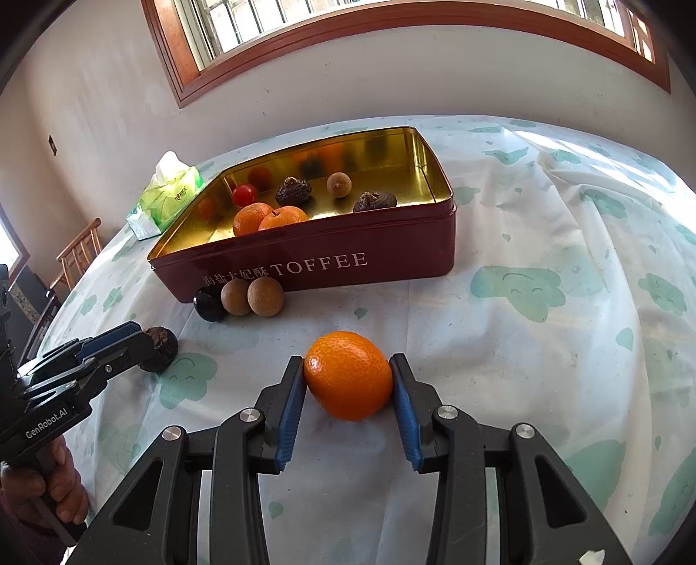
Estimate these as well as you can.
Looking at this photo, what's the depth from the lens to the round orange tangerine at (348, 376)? 3.9 in.
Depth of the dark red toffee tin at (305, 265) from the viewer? Roughly 6.4 in from the viewpoint.
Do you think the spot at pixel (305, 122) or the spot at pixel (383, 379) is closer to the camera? The closer one is the spot at pixel (383, 379).
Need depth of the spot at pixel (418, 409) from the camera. I'd say 3.1 in.
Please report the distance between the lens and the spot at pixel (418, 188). Estimated at 9.3 in.
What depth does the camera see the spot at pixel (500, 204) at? The camera is 7.6 in from the spot at pixel (500, 204).
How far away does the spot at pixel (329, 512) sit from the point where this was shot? The spot at pixel (329, 512) sits about 3.4 in away.
